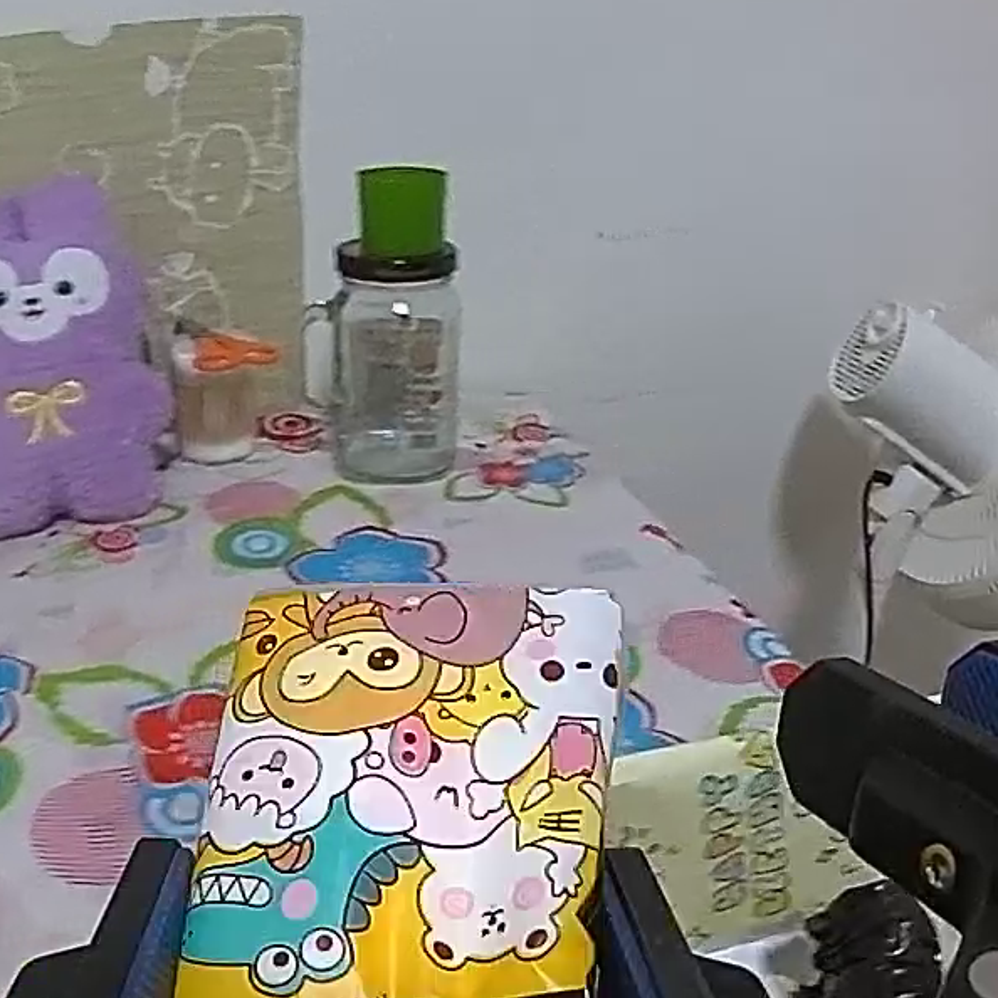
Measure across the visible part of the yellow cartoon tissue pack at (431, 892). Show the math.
Real size ~ 4.4 cm
Endpoints: (190, 886), (589, 897)
Size in pixels = sqrt((589 - 190)**2 + (897 - 886)**2) = 399 px
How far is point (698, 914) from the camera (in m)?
0.295
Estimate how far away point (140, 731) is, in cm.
43.3
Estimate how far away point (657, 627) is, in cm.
50.0
